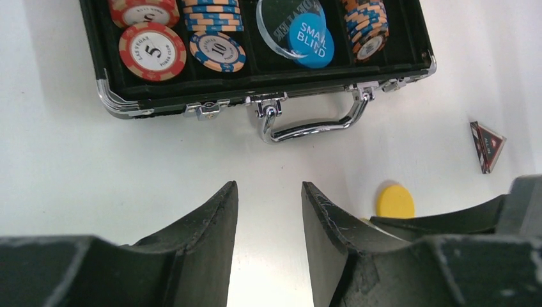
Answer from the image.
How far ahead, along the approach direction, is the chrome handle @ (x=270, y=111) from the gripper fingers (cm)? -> About 6.8 centimetres along the axis.
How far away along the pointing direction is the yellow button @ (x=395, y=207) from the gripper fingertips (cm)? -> About 5.3 centimetres, forward only.
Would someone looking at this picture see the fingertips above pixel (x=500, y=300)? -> Yes.
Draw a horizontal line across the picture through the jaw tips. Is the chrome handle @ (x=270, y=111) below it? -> No.
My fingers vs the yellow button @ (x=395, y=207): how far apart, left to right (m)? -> Estimate: 0.127 metres right.
